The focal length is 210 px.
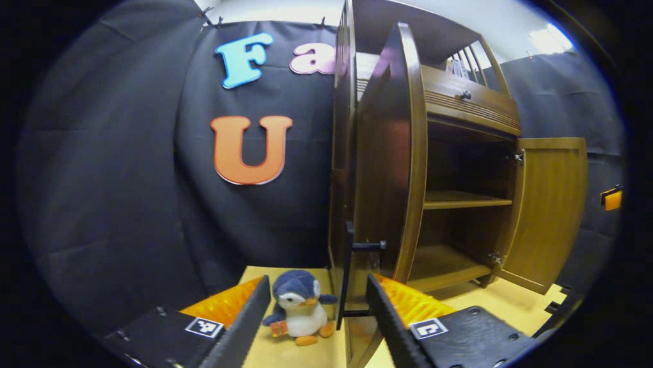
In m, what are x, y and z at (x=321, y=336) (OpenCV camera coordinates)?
(-0.012, 0.400, 0.347)

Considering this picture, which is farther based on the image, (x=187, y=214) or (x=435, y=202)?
(x=187, y=214)

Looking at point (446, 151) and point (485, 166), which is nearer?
point (485, 166)

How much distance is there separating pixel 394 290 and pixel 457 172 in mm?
775

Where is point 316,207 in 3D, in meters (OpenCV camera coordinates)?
(-0.036, 0.097, 0.756)

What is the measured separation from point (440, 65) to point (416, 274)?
934 mm

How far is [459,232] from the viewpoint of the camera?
68.6cm

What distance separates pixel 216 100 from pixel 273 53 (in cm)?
32.9

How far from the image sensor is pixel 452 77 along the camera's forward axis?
36.5 centimetres

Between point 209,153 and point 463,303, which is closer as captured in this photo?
point 463,303

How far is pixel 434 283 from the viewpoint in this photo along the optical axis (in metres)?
0.457

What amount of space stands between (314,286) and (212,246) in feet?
1.821

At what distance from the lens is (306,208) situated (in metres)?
0.748

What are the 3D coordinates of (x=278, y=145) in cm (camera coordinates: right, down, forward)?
(-17.3, -15.8, 71.2)

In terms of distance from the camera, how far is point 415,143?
0.414 ft

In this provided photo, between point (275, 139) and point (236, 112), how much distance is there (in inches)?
7.79

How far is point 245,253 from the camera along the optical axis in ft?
2.347

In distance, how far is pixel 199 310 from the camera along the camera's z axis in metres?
0.072

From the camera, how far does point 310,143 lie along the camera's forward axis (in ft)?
2.415

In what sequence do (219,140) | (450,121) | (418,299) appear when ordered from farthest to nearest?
(219,140), (450,121), (418,299)

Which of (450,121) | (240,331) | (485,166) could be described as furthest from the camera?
(485,166)

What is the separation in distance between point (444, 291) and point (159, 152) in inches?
40.80

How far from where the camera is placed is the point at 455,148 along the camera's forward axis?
2.300ft
